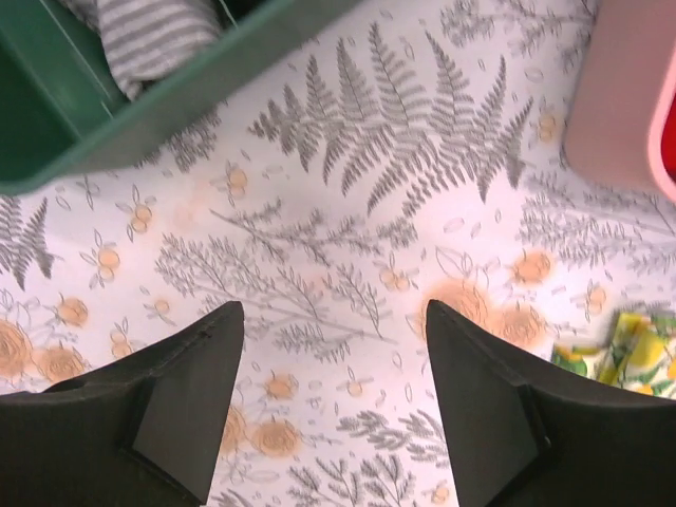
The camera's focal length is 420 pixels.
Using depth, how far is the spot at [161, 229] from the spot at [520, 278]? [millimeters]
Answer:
218 mm
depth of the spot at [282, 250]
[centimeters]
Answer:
24.9 cm
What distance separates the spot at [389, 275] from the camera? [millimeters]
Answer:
251 mm
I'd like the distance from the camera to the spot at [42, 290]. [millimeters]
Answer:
256 mm
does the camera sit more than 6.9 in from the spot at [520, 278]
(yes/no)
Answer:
Yes
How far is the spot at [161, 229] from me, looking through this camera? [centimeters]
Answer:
24.7 cm
